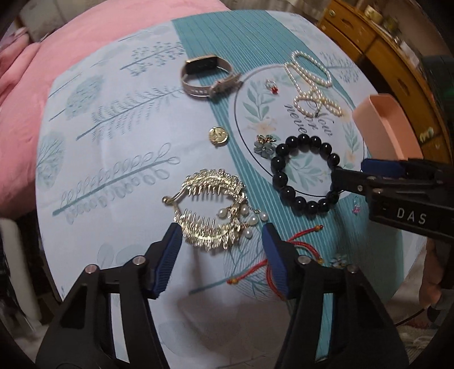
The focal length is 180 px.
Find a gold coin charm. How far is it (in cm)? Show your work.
Pixel: (218, 135)
Edges: (208, 135), (228, 135)
Size in the image = 228 - 208 = 20 px
True size ≈ 2.0 cm
Distance from the camera = focal length · true size / size in the image = 180 · 2.0 / 20 = 18.0 cm
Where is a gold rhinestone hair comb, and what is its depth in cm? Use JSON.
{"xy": [199, 233], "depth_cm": 15.4}
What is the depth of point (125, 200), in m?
0.159
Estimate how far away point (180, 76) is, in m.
0.181
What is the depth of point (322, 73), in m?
0.223
